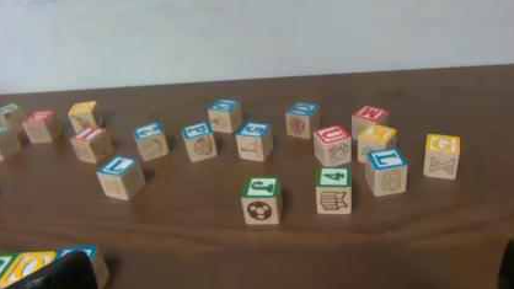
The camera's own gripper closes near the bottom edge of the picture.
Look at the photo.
From the fingertips, how far forward (along the gripper axis) is the cube located at (386, 164)? Answer in cm. Digits only.
24.5
right shift needed to reach the cube located at (386, 164)?
Yep.
